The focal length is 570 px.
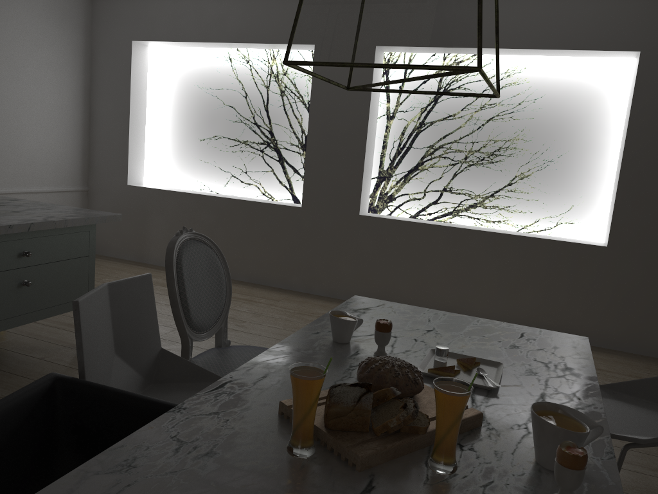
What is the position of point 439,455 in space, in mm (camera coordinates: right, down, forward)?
(200, 378, 1032)

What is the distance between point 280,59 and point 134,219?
6.38ft

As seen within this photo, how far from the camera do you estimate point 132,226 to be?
5223 mm

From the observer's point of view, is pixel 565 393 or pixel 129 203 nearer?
pixel 565 393

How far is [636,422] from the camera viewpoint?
172 centimetres

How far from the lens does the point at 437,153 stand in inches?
179

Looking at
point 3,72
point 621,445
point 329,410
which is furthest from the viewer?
point 3,72

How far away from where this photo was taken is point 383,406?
1.15 m

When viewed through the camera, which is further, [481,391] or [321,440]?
[481,391]

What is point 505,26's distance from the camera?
388 centimetres

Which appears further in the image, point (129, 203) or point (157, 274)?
point (129, 203)

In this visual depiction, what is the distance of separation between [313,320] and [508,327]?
6.68 feet

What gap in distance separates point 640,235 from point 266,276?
9.13 feet

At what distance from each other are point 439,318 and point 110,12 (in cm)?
442

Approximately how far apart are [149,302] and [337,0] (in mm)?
1117

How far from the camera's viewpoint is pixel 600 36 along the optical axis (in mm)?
3684

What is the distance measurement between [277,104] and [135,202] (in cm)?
157

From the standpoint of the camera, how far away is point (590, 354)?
1817 mm

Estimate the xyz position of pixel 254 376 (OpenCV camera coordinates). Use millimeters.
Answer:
(-183, 317, 1397)

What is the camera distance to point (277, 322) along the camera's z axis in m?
3.79

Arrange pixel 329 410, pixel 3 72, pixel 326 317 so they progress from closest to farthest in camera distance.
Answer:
pixel 329 410 → pixel 326 317 → pixel 3 72

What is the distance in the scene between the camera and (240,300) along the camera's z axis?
4.24m

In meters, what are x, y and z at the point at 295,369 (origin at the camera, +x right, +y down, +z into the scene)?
(-0.06, 0.23, 1.05)
